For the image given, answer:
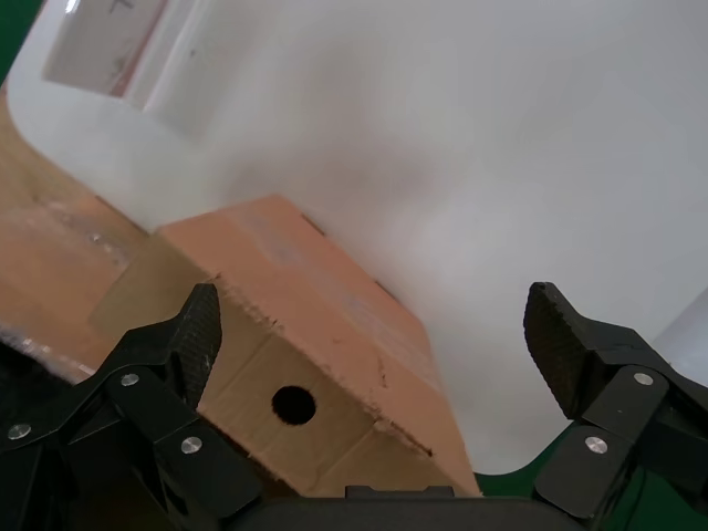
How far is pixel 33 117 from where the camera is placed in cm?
38.4

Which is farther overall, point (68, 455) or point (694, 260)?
point (694, 260)

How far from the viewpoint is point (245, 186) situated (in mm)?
411

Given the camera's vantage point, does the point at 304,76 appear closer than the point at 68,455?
No

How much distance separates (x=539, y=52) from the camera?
39.4cm

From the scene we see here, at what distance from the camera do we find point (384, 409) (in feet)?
0.68

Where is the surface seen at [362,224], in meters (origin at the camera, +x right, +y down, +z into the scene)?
(0.007, -0.036, 0.425)

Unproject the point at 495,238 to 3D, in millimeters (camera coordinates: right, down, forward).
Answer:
(125, -24, 434)

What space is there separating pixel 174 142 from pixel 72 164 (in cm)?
9.0

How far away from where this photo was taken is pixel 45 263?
0.30m

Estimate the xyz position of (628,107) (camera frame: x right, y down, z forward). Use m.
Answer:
(0.229, -0.132, 0.410)

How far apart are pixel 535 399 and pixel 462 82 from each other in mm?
309

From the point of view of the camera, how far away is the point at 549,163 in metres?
0.42

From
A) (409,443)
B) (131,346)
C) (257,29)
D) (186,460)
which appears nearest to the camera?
(186,460)

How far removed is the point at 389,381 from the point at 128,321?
0.418 feet

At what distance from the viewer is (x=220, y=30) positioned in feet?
1.23

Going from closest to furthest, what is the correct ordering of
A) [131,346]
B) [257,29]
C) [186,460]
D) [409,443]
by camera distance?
1. [186,460]
2. [131,346]
3. [409,443]
4. [257,29]

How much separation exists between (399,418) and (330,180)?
0.816ft

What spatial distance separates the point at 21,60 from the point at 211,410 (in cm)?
34.8

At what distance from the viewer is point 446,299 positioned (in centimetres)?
44.7

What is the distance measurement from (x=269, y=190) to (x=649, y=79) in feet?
1.08

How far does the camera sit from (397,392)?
0.789 ft
